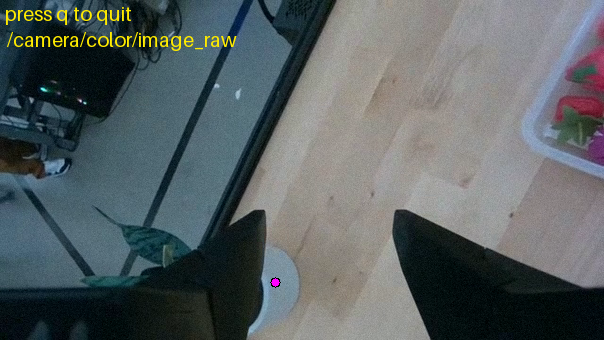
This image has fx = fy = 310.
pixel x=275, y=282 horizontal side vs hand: left
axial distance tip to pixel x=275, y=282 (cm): 18.0
